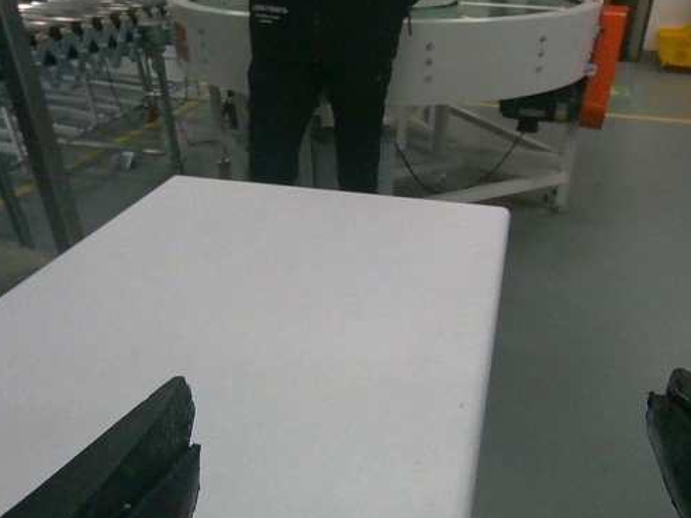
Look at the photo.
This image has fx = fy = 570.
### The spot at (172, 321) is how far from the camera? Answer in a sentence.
From the viewpoint of this photo, the spot at (172, 321) is 563 millimetres away.

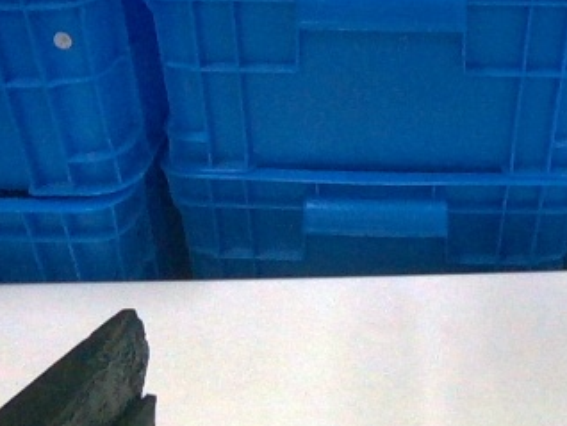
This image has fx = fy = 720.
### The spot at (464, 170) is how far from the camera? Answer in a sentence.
From the viewpoint of this photo, the spot at (464, 170) is 502 millimetres away.

